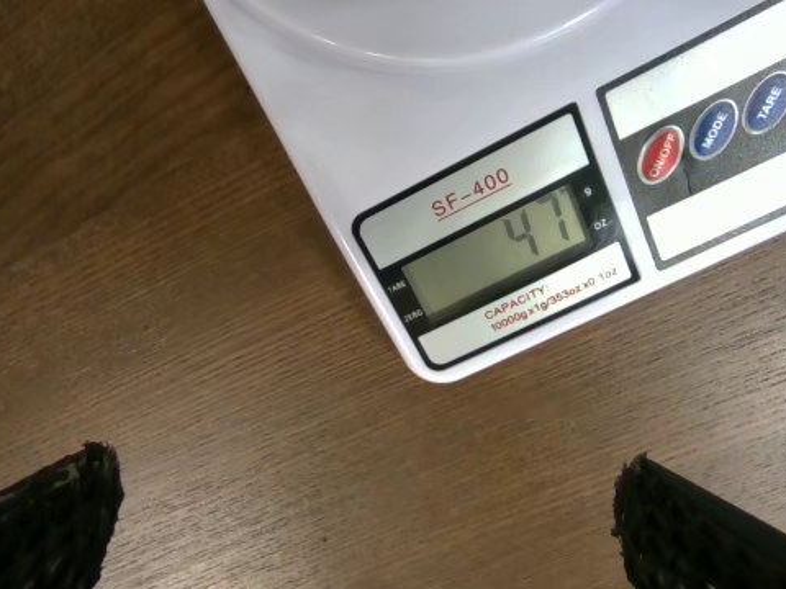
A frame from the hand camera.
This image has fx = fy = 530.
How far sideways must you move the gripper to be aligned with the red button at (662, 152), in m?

Right by 0.078m

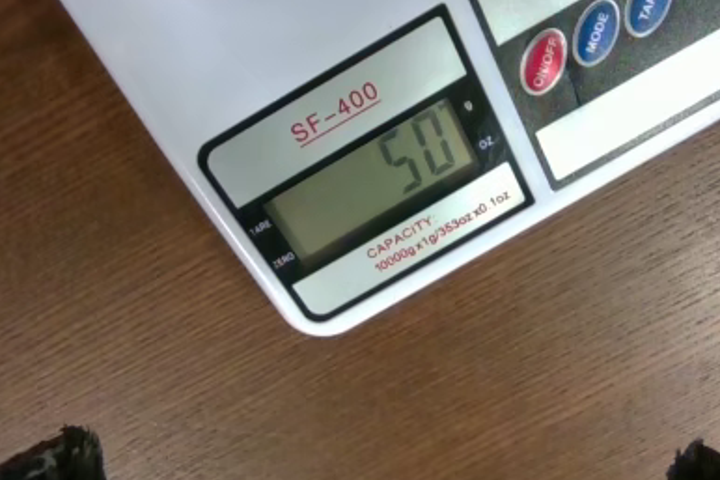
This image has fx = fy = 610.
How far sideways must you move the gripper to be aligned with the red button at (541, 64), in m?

Right by 0.036m

